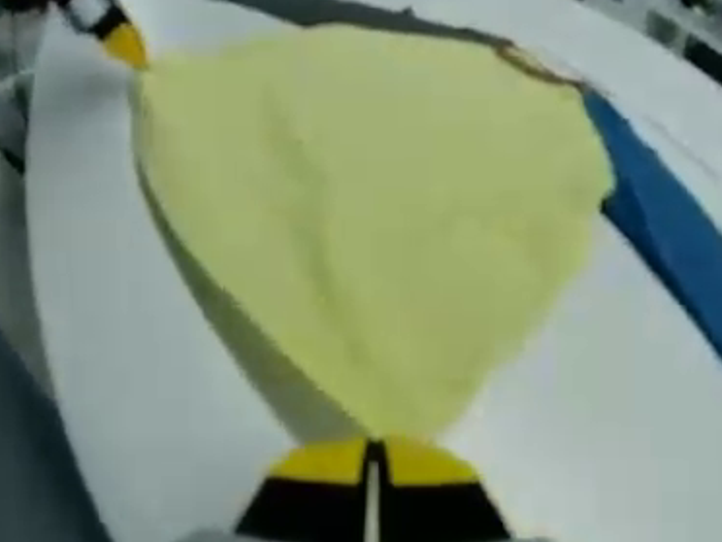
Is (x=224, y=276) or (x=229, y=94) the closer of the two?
(x=224, y=276)

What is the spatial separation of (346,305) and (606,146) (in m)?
0.278

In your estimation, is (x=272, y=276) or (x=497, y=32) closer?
(x=272, y=276)

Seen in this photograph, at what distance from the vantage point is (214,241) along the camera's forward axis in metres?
0.207

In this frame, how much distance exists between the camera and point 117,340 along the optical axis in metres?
0.167

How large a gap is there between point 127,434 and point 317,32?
1.388 feet

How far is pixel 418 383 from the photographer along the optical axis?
17.0 centimetres

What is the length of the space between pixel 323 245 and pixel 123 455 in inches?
5.58

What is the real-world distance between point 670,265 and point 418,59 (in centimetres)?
29.8

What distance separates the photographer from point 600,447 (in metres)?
0.153

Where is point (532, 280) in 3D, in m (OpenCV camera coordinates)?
(0.093, 0.006, 0.208)

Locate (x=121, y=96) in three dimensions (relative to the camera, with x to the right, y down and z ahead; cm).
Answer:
(-21.9, -15.5, 29.9)

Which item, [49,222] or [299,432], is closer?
[299,432]

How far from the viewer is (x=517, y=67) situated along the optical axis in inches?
15.07

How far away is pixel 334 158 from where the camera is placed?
0.842ft

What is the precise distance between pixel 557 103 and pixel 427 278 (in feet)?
0.871

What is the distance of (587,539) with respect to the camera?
0.415 ft

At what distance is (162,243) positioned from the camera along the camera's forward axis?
8.03 inches

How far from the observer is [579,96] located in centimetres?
36.1

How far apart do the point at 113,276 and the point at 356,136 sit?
0.182 m

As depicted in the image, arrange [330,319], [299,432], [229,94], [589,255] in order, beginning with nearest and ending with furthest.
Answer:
[299,432] < [330,319] < [589,255] < [229,94]

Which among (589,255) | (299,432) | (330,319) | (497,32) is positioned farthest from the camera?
(497,32)

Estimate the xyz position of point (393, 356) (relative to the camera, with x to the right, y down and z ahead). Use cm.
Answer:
(1.4, 3.8, 17.7)
